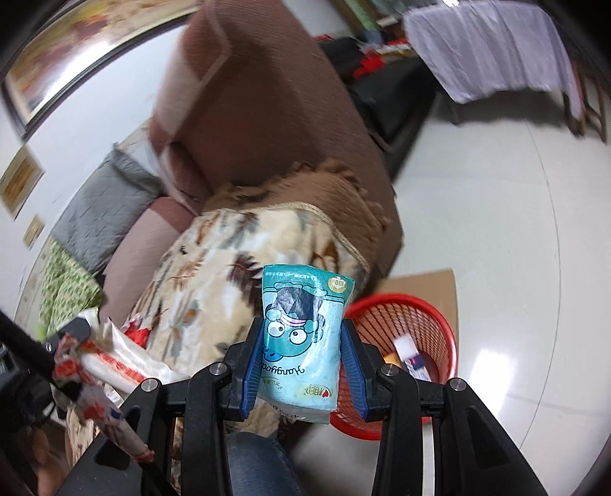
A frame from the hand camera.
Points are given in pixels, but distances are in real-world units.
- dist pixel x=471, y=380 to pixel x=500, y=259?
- approx 14.4 inches
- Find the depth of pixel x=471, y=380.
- Depth: 15.5 inches.
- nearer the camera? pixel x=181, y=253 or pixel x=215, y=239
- Pixel x=215, y=239, it seems.
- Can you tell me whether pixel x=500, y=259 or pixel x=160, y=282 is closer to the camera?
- Looks like pixel x=500, y=259.
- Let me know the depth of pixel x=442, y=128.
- Depth: 42.7 inches.
